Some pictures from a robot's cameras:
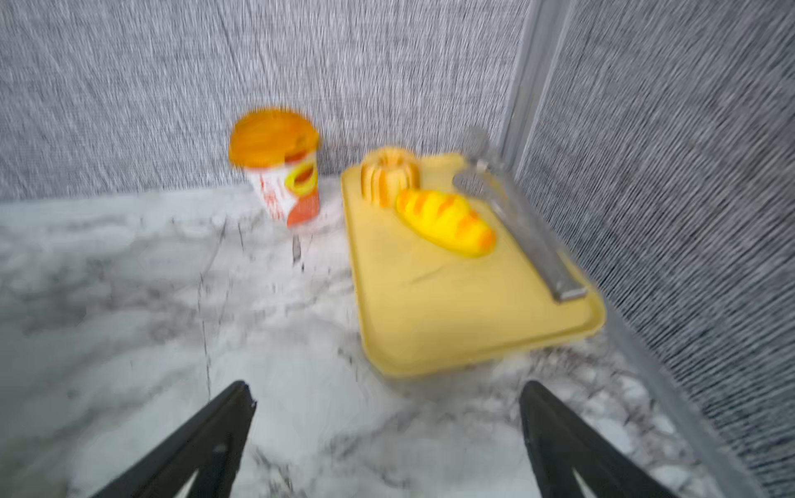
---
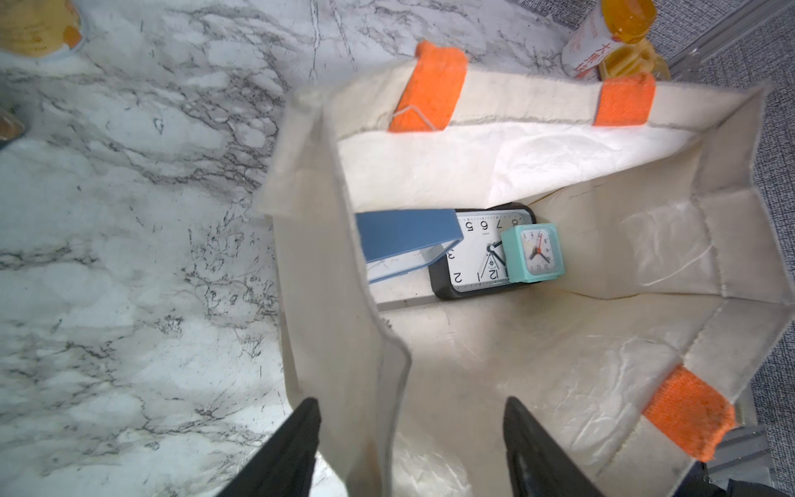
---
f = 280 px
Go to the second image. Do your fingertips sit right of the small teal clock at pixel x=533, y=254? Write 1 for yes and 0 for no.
0
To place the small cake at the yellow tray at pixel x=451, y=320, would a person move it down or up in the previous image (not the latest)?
down
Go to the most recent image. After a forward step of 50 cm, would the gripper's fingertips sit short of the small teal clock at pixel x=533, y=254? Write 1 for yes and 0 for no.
0
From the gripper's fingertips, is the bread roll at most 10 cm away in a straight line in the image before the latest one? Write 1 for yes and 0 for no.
0
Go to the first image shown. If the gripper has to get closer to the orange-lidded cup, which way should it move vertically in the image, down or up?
up
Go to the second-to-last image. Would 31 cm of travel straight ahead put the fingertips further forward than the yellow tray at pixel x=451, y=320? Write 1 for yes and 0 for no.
1
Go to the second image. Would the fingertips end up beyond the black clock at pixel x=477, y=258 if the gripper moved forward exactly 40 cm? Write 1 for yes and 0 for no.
1
